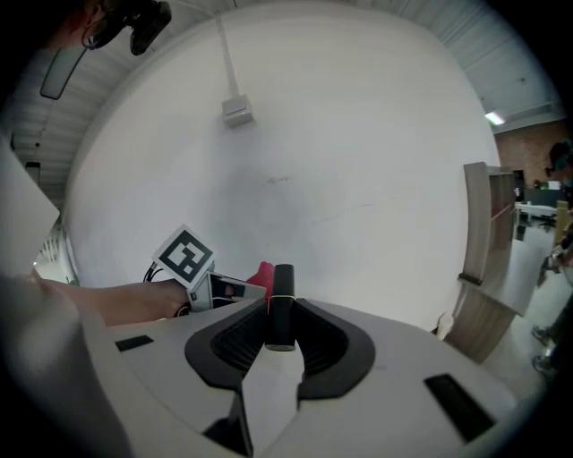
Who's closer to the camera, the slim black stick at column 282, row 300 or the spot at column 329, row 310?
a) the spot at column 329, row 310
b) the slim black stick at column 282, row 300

a

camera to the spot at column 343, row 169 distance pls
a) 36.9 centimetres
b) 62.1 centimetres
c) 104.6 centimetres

a

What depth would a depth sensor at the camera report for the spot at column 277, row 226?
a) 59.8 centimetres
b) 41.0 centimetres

b

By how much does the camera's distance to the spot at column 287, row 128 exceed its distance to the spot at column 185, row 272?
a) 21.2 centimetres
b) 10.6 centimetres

a

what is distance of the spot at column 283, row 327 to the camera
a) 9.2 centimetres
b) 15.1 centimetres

a

